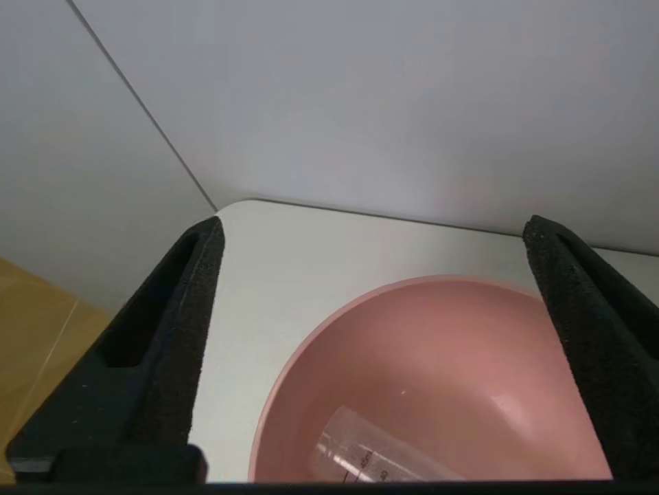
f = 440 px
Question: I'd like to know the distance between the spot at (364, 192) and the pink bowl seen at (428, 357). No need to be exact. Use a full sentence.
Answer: The 3D distance between the spot at (364, 192) and the pink bowl seen at (428, 357) comes to 10 cm.

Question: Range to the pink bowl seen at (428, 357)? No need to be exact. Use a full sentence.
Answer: The z-distance from the camera to the pink bowl seen at (428, 357) is 21 cm.

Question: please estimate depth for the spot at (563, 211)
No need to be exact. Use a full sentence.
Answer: The spot at (563, 211) has a depth from the camera of 23 cm.

